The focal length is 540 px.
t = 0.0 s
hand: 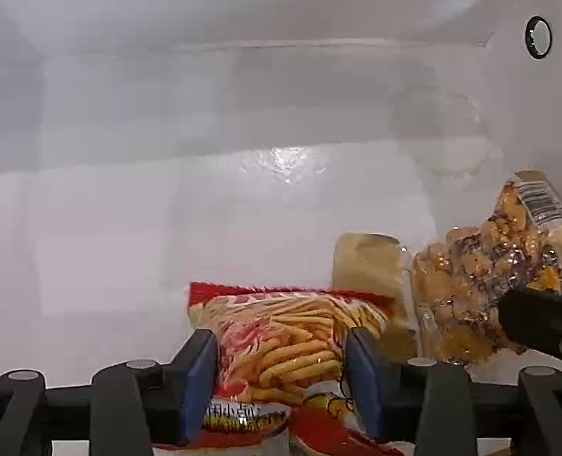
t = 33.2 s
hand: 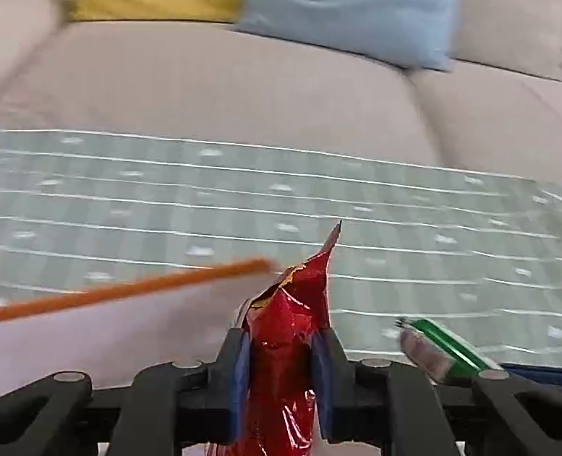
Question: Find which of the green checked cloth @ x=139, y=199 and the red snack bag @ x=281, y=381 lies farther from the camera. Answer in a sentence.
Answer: I'd go with the green checked cloth.

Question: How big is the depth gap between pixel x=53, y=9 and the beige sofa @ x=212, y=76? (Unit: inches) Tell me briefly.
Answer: 6.7 inches.

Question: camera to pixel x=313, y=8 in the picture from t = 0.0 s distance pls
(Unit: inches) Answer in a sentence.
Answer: I'd estimate 10.0 inches.

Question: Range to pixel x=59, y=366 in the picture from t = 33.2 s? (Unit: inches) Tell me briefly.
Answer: Estimated at 14.0 inches.

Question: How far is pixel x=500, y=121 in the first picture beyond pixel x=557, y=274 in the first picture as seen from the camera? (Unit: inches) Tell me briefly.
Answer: 4.5 inches, approximately.

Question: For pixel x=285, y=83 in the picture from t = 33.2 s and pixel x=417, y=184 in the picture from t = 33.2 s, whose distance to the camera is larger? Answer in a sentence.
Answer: That's pixel x=285, y=83 in the picture from t = 33.2 s.

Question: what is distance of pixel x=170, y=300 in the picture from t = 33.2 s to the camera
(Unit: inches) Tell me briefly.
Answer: 14.3 inches, roughly.

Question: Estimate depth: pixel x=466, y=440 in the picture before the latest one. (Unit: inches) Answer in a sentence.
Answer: That's 2.9 inches.

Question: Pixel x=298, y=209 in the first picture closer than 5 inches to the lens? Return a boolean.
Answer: false

